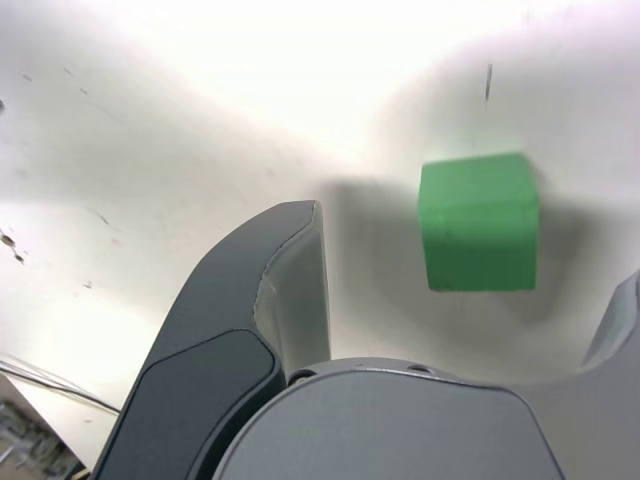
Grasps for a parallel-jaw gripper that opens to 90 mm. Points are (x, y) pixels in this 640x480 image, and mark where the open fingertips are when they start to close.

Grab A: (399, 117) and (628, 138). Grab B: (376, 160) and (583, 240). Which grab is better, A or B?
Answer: B

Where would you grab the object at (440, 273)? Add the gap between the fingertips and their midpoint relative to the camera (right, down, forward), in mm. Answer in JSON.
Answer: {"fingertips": [[398, 213], [560, 206]], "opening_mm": 60, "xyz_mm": [63, -12, 155]}

